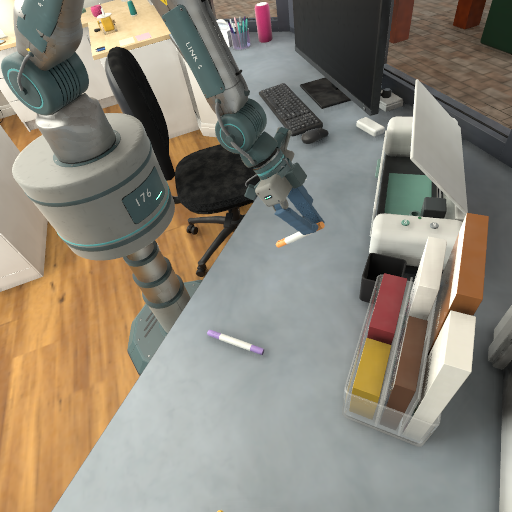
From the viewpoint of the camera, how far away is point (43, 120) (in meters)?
0.796

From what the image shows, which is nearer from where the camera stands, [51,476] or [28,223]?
[51,476]

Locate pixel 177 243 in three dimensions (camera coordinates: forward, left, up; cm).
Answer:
(218.1, 48.5, 7.7)

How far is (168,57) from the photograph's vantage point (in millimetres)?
2633

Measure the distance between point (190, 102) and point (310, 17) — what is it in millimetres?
1618

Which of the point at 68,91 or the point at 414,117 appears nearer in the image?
the point at 68,91

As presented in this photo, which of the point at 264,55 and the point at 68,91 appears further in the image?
the point at 264,55

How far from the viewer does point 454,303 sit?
0.472 meters

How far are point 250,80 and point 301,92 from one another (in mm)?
325

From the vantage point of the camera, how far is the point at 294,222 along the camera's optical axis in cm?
70.0

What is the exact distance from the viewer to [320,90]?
1.590m

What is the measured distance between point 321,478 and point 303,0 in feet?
5.746

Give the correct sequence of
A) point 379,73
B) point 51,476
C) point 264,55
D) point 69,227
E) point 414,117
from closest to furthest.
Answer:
point 414,117, point 69,227, point 379,73, point 51,476, point 264,55

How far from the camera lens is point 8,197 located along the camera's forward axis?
210.2 cm

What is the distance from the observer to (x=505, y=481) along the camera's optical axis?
22.50 inches

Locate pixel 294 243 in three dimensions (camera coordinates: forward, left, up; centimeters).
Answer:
(101.7, -11.1, 3.6)

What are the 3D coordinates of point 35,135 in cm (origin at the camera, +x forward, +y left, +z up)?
(350.4, 219.0, 119.7)

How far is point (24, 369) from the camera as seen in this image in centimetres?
174.9

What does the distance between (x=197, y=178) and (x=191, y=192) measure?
0.101 metres

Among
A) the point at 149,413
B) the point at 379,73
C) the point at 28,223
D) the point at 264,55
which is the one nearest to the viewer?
the point at 149,413

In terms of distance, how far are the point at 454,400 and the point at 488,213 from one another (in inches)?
22.18

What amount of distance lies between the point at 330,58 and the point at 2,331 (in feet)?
7.027

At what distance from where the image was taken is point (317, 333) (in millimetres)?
820
